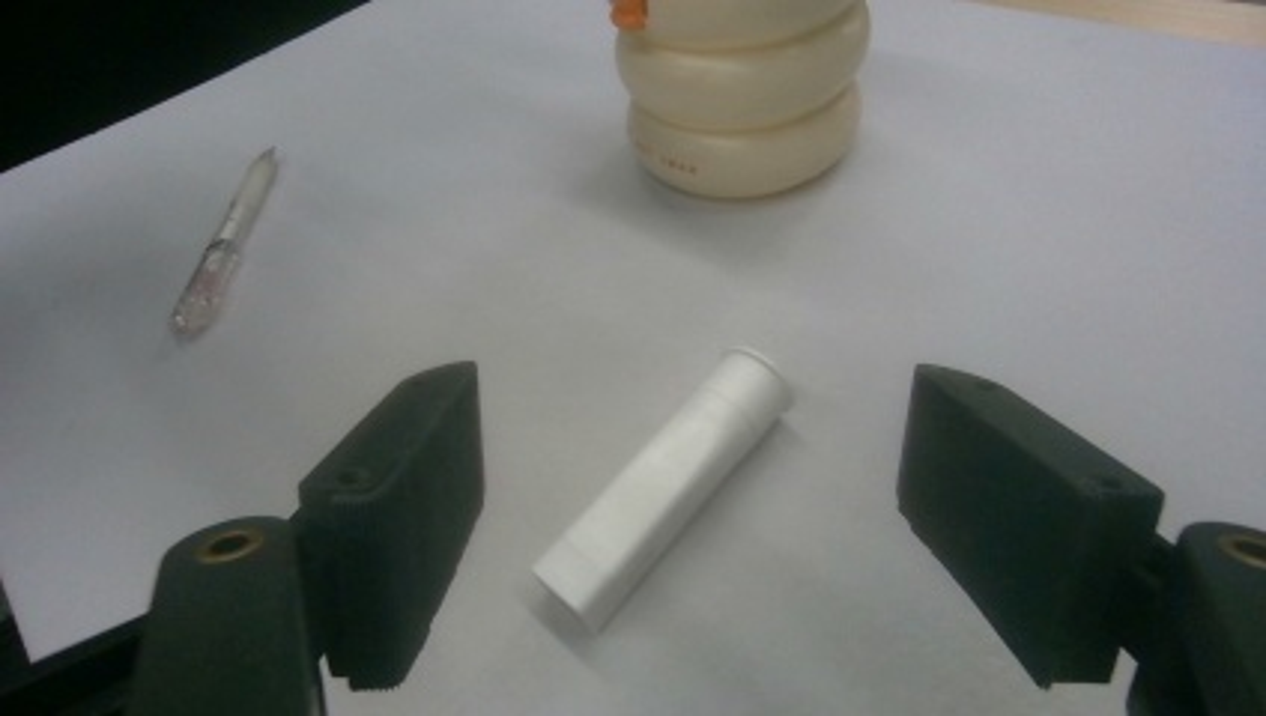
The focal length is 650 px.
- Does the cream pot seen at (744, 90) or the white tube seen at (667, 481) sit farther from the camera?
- The cream pot
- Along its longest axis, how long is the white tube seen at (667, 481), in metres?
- 0.094 m
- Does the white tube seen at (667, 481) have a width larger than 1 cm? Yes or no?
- Yes
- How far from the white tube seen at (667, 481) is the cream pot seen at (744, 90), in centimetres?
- 14.8 cm
